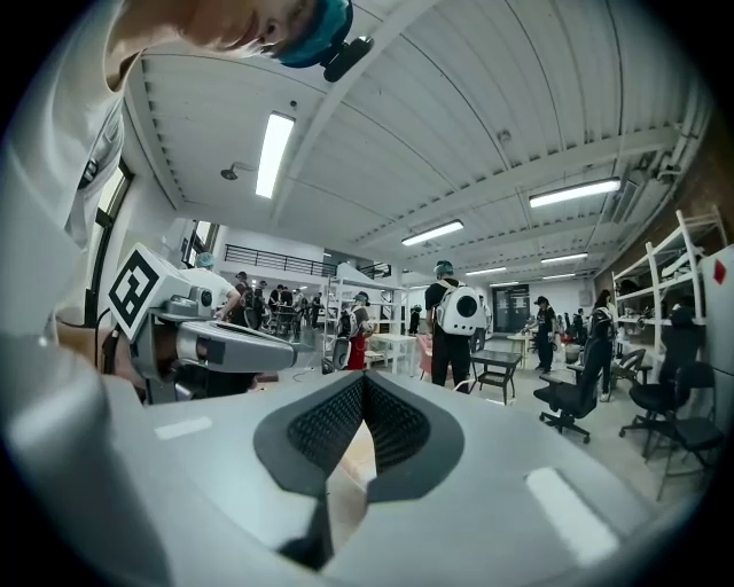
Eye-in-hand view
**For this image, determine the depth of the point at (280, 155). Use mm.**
about 1244 mm

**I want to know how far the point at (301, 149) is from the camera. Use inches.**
about 54.3 in

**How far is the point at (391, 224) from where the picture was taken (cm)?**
about 323.3 cm

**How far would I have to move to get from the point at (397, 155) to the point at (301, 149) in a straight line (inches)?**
about 41.5 in

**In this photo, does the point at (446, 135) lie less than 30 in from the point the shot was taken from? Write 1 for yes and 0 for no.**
0

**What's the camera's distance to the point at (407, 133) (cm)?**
about 138.6 cm

